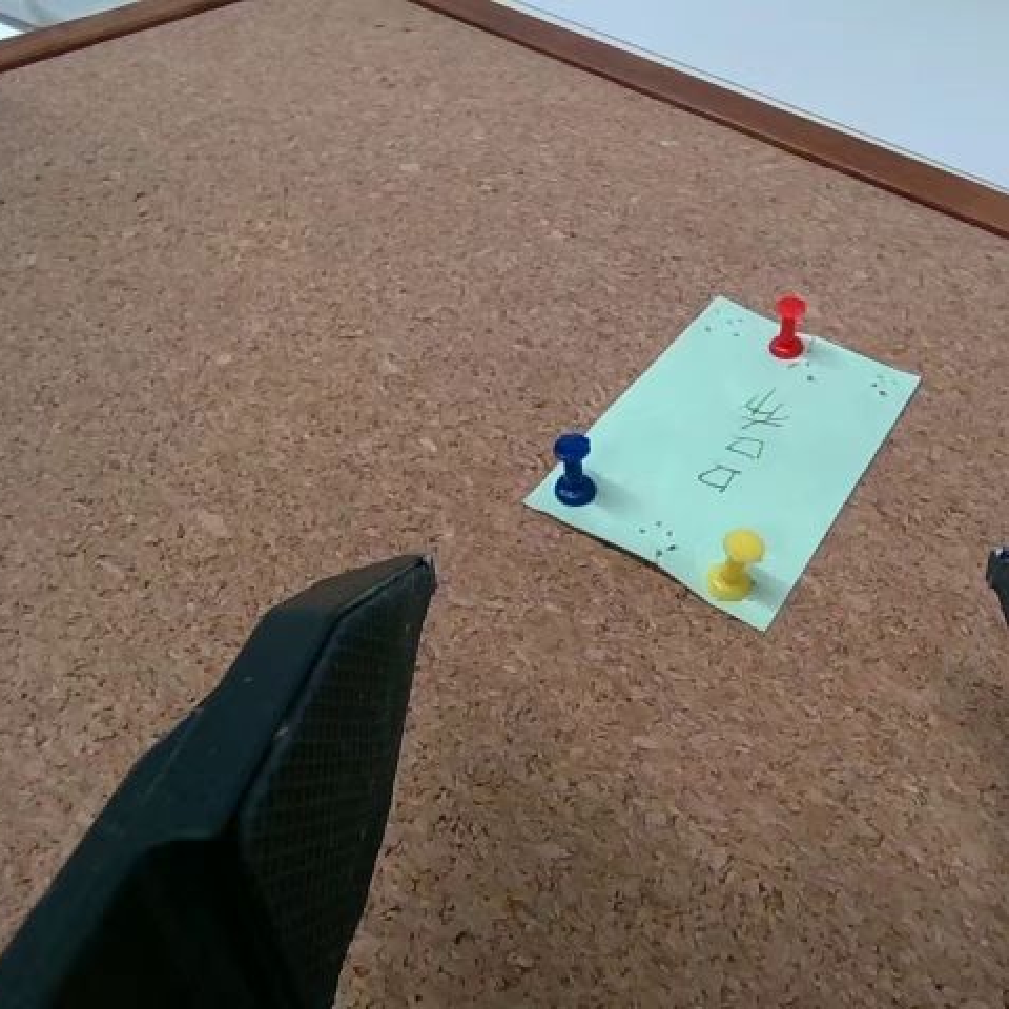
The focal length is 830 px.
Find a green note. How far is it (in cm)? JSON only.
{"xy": [726, 461], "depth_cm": 16.1}
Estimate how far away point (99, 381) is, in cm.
17.0
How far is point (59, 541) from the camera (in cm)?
14.4
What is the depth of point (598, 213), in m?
0.217
